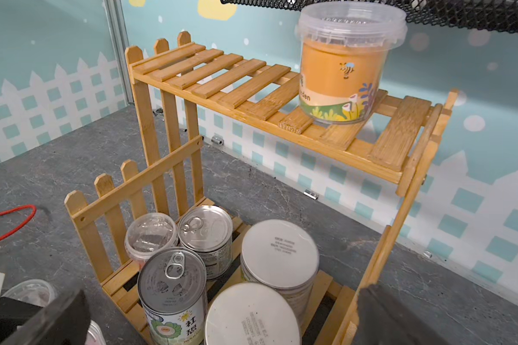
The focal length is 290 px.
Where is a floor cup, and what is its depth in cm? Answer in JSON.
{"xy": [349, 32], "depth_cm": 17.3}
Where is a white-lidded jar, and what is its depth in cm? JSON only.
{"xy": [252, 328], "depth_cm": 25.7}
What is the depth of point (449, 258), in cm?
47.2
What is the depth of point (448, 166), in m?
0.42
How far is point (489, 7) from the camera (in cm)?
20.3
